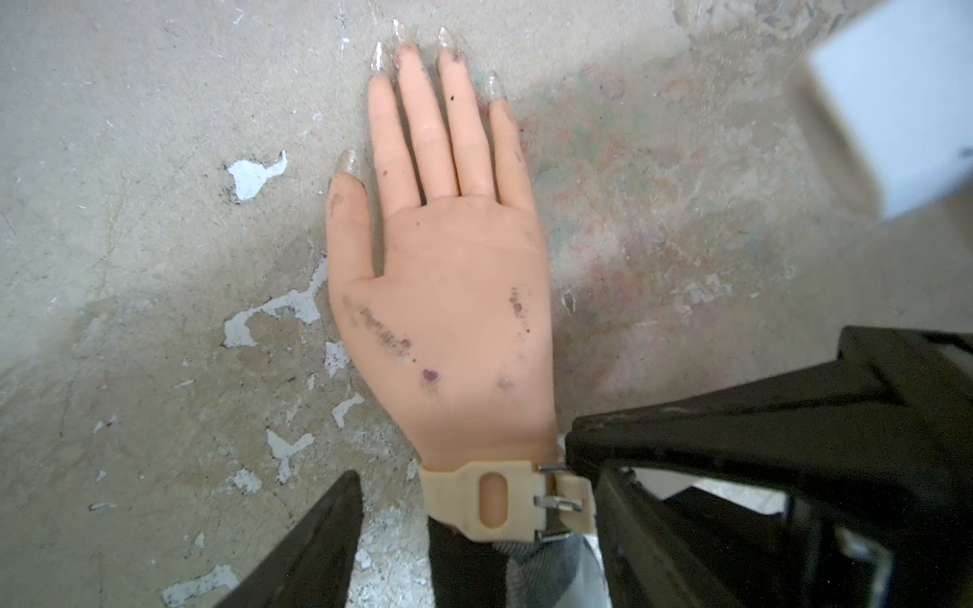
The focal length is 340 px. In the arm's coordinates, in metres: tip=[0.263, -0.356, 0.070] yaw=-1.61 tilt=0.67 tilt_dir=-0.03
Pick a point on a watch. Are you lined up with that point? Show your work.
Watch: at (452, 500)
Where the gripper would land if lowered vertically: (483, 480)
Gap right in the image: about -0.010 m
Gap up in the image: about -0.006 m
Image right, in the arm's axes = (cos(yaw), sin(yaw)) = (cos(-1.61), sin(-1.61)) = (-0.039, -0.999)
Image up, in the arm's axes = (-sin(yaw), cos(yaw)) = (0.999, -0.039)
Move = gap right * image right + gap up * image up = -0.010 * (-0.039, -0.999) + (-0.006) * (0.999, -0.039) = (-0.006, 0.010) m
New position = tip + move = (0.263, -0.356) + (-0.006, 0.010) = (0.257, -0.346) m
Distance to move = sqrt((-0.006)^2 + 0.010^2) = 0.012 m
Lined up (within 0.02 m)? 0.012 < 0.02, so yes
